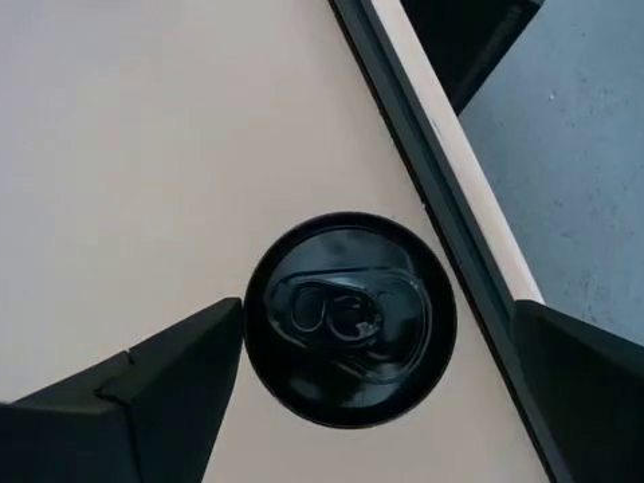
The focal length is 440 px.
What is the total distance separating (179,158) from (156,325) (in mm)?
101

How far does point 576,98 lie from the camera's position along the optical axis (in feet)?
3.93

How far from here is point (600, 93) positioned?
3.954 feet

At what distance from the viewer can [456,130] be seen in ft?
0.91

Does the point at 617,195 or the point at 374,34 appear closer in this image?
the point at 374,34

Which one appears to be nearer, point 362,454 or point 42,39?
point 362,454

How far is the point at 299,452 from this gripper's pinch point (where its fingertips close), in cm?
15.5

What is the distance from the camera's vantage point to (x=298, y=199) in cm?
27.1

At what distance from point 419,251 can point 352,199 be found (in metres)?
0.17

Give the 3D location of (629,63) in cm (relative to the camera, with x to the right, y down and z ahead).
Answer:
(89.7, -51.8, 122.6)

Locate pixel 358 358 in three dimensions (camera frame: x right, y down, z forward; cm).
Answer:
(0.9, 2.8, 10.4)

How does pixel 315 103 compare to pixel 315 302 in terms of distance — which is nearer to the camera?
pixel 315 302

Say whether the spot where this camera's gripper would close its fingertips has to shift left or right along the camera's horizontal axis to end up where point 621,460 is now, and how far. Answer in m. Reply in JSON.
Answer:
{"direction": "right", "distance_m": 0.034}

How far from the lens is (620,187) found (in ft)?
3.80

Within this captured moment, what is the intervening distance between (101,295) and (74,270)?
2.2cm

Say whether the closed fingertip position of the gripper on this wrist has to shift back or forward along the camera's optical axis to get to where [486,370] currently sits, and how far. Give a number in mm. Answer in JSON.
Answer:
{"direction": "forward", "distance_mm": 131}

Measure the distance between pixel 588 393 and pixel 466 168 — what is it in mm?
210

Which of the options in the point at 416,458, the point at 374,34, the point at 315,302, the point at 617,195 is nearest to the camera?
the point at 315,302

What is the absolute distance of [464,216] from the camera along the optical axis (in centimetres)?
26.0

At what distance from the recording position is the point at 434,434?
0.757ft

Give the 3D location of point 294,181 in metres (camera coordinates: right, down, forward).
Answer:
(-0.017, -0.037, 0.273)

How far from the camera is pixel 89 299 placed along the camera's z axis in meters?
0.26

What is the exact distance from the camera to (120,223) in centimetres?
26.6

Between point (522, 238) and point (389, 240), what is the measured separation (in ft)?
3.73

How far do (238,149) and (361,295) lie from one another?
19.3 cm

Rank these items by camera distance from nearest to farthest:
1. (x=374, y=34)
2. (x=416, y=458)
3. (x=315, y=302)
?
(x=315, y=302) → (x=416, y=458) → (x=374, y=34)

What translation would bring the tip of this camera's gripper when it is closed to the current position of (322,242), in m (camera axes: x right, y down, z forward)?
(-0.015, -0.019, 0.002)
